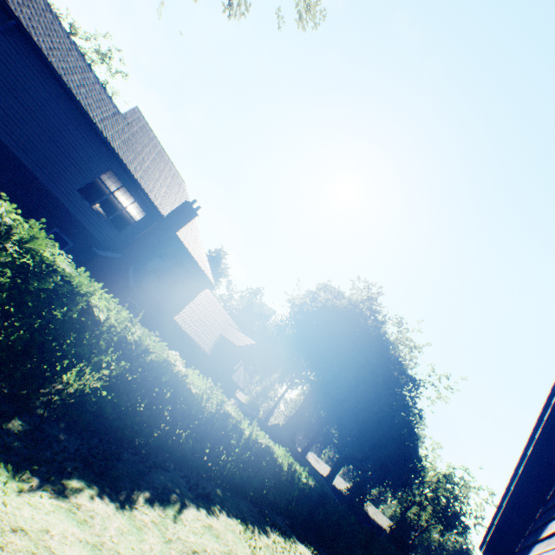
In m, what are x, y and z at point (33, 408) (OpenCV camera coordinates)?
(-5.14, 2.75, 5.85)

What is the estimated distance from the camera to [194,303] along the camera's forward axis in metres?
21.8

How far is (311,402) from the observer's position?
4975cm

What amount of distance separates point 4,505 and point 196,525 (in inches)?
181

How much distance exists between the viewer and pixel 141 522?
5582 mm

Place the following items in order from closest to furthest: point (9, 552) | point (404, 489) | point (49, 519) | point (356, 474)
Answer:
point (9, 552), point (49, 519), point (404, 489), point (356, 474)

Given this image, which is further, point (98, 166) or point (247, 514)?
point (98, 166)

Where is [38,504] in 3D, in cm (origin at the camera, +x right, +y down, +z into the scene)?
(-348, 330, 404)

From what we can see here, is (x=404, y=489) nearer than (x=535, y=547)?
No

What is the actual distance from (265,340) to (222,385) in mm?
40572

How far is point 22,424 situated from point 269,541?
30.5 ft

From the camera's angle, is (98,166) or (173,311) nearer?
(98,166)

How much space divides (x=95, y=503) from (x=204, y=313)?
18.2m

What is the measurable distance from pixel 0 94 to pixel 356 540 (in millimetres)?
28218

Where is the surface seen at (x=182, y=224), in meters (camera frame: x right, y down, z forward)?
(-5.68, -3.19, 16.59)

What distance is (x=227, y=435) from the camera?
10391 mm

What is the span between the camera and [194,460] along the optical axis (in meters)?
9.44

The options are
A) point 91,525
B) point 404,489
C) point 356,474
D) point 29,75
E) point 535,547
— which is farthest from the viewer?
point 356,474

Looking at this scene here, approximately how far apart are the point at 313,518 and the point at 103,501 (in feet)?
58.6

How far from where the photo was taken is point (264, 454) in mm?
11961

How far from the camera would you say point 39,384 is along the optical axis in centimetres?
616

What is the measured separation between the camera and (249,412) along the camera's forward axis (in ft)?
117

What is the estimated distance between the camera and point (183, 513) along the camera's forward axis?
6.74 metres
